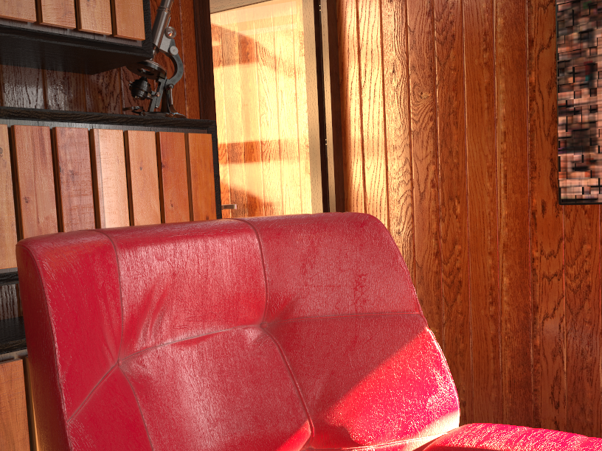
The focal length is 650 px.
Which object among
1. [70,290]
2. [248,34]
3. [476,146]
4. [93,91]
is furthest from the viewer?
[248,34]

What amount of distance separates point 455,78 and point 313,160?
71 cm

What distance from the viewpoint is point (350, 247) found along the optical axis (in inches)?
38.5

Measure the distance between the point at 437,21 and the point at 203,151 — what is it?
112cm

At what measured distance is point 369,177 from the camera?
269 cm

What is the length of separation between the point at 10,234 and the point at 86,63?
1.83ft

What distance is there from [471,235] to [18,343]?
1575 mm

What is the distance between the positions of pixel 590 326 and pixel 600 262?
0.71 feet

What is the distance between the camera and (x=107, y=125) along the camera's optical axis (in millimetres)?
1651

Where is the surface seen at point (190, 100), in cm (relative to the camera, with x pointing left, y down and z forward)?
(37, -41, 220)

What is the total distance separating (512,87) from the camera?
225 centimetres

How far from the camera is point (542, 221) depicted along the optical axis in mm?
2209

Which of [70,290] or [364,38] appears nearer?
[70,290]

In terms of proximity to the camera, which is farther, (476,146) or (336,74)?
(336,74)

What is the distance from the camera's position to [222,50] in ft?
9.96

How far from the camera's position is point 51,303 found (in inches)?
23.2

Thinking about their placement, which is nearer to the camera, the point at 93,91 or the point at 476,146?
the point at 93,91

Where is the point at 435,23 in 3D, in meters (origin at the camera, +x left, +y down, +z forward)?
(-0.50, -0.75, 2.44)

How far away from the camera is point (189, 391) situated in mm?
865

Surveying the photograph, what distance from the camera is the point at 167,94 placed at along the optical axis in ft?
6.16

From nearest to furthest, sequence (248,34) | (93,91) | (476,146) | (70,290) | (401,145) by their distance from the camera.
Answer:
(70,290)
(93,91)
(476,146)
(401,145)
(248,34)

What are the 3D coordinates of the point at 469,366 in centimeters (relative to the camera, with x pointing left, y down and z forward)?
(-64, 53, 244)

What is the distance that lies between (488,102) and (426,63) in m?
0.31
